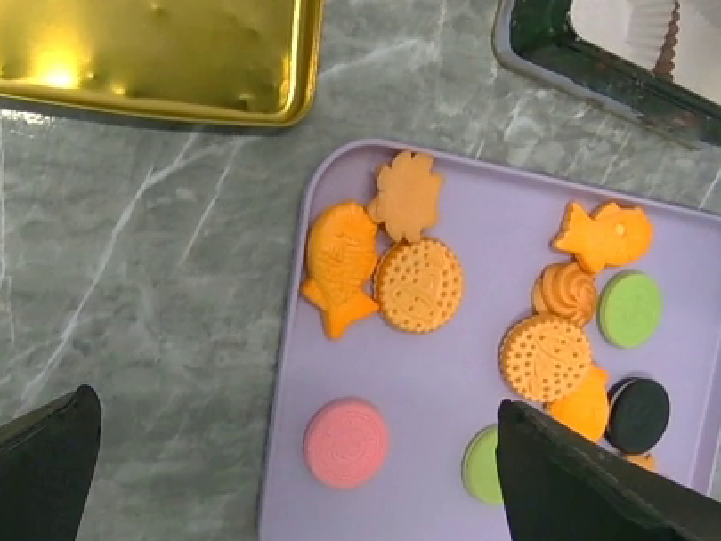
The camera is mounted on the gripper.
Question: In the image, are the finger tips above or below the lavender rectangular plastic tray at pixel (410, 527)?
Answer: above

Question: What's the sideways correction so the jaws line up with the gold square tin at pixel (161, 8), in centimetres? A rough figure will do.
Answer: left 6 cm

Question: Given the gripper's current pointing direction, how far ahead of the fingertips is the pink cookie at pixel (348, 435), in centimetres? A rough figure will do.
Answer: 10 cm

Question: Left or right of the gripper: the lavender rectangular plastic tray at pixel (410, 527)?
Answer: right

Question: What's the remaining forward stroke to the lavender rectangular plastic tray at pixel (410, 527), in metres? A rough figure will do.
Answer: 0.07 m

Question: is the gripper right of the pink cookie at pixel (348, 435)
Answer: no

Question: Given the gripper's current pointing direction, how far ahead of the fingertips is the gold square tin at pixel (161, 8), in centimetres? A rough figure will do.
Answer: 20 cm

